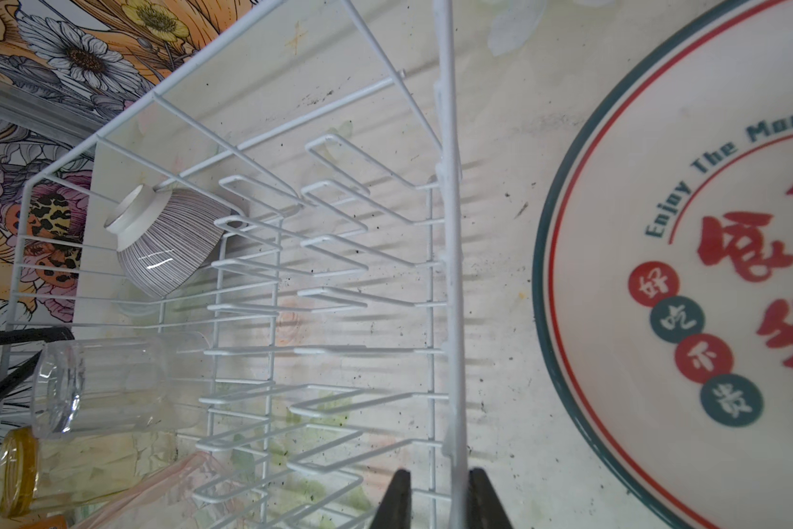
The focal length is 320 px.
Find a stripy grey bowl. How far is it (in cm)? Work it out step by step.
Pixel: (161, 225)
Edge pixels: (122, 201), (203, 262)
Apparent size = √((203 - 122)² + (262 - 201)²) = 101 px
Physical size ≈ 8.9 cm
Distance from the camera = focal length · physical size / apparent size = 320 · 8.9 / 101 = 28.2 cm
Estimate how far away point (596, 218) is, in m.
0.145
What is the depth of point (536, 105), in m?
0.202
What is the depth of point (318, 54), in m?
0.307
